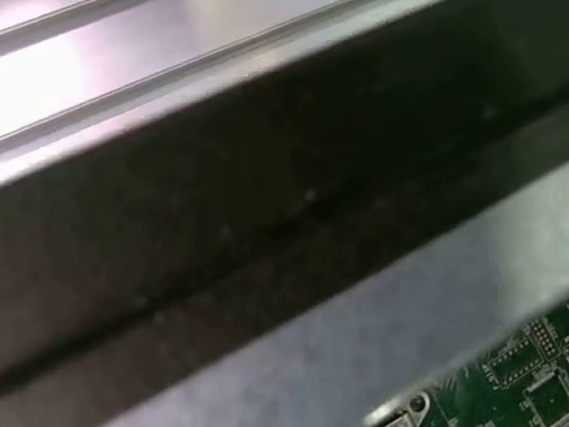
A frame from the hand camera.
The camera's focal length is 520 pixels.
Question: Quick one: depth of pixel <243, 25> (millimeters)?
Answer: 214mm

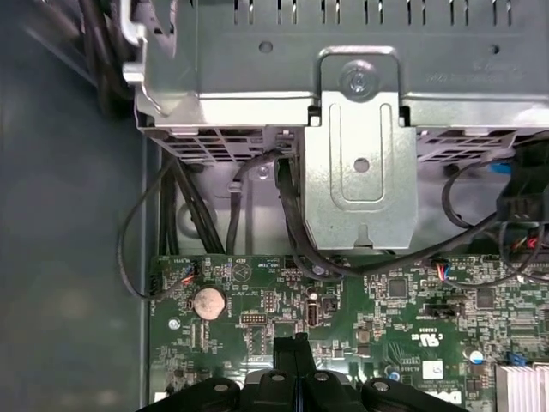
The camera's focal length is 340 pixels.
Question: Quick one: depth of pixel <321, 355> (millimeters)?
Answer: 221mm

